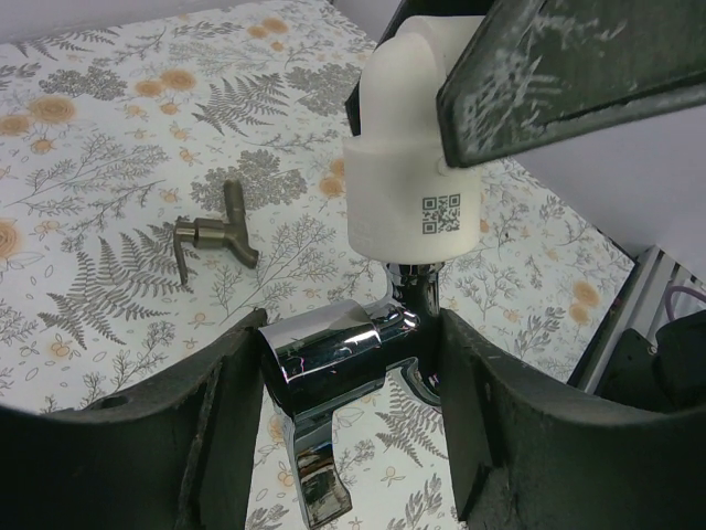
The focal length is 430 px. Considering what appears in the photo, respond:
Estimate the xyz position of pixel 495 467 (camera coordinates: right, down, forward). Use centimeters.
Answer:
(2.6, 3.8, 8.2)

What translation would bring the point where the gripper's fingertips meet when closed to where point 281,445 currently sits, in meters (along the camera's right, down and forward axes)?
(-0.062, 0.128, 0.206)

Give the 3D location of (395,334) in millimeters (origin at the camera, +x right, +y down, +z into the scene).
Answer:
(10, 19, 123)

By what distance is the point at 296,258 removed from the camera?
45.6 cm

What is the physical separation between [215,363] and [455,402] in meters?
0.062

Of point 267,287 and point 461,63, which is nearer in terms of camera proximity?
point 461,63

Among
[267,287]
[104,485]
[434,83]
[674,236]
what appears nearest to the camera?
[104,485]

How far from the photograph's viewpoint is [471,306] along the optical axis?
497mm

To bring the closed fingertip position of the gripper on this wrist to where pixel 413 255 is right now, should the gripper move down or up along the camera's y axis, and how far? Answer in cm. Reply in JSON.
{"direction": "up", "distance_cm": 2.2}

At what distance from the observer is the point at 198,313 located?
39.1 centimetres

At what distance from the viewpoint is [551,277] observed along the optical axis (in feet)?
1.857

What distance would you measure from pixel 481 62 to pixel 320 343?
7.7 centimetres

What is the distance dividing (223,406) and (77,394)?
309 millimetres

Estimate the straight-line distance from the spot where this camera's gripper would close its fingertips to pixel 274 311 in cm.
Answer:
27.9

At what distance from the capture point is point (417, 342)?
0.127 m

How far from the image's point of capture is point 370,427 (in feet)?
1.266

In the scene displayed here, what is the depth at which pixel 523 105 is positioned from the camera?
0.242ft

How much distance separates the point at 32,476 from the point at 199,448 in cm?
3.7

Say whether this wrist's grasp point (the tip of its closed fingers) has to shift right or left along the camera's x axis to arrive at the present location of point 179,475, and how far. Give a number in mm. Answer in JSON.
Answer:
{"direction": "left", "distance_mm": 27}

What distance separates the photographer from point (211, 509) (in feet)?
0.275

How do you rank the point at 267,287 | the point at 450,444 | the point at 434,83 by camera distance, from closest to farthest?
the point at 434,83 → the point at 450,444 → the point at 267,287

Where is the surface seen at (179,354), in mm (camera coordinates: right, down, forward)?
(-154, 76, 367)

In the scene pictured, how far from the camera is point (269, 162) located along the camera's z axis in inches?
20.31

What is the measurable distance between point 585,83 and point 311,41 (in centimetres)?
69.9

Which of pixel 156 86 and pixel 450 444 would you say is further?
pixel 156 86

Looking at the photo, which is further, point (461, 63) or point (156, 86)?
point (156, 86)

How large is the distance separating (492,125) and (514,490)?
0.062m
